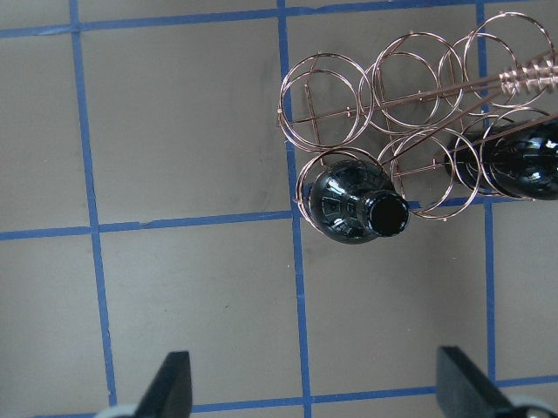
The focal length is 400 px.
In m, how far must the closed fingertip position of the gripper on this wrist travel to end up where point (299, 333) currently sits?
0.362

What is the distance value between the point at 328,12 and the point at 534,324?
467 mm

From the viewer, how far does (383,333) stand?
50.9 centimetres

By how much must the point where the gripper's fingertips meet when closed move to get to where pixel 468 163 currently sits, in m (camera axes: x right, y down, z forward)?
(0.184, -0.106, 0.266)

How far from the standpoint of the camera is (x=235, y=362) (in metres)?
0.509

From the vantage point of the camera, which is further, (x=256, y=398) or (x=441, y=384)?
(x=256, y=398)

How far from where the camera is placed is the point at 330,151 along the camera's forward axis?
430 mm

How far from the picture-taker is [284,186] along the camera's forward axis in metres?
0.492

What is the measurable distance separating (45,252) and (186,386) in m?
0.439

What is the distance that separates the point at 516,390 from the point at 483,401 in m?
0.511

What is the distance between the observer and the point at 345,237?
13.04 inches

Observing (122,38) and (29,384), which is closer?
(122,38)

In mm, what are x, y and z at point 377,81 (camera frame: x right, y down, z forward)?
(112, -150, 484)

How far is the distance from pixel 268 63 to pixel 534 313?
0.457 metres

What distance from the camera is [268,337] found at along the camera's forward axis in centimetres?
50.7

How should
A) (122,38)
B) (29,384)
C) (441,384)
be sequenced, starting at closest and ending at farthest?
(441,384)
(122,38)
(29,384)

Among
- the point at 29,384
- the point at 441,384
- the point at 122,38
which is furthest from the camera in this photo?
the point at 29,384

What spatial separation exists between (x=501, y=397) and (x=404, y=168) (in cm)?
40.4

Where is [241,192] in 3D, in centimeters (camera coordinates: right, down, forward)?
(-5.1, -1.8, 49.1)

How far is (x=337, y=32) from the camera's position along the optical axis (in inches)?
18.84

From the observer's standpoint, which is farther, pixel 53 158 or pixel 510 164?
pixel 53 158

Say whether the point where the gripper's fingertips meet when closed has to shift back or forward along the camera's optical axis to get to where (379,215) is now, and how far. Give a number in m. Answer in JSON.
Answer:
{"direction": "forward", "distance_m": 0.078}

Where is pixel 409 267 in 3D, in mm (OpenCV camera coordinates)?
(156, 77, 503)

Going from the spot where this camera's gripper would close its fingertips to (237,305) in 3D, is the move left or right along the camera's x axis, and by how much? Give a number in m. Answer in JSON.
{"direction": "left", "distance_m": 0.069}

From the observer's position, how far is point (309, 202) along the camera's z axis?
35.2 centimetres

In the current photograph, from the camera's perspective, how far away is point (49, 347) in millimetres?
502

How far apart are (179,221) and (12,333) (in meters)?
0.253
